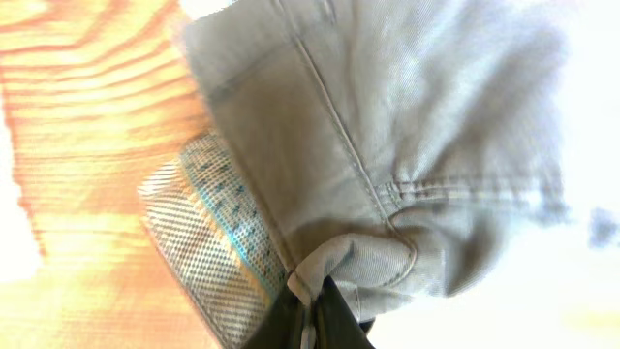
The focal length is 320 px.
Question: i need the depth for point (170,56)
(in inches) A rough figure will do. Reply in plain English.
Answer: Relative to the camera, point (170,56) sits at a depth of 7 in.

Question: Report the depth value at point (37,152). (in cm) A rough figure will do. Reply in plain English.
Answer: The distance between the lens and point (37,152) is 18 cm.

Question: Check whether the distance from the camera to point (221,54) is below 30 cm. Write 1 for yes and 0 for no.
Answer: 1

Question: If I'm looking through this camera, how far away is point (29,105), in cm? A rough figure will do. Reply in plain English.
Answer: In this image, the depth of point (29,105) is roughly 18 cm.

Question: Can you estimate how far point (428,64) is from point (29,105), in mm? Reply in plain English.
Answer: In the real scene, point (29,105) and point (428,64) are separated by 218 mm, point to point.

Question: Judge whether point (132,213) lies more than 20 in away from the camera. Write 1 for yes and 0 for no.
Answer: 0

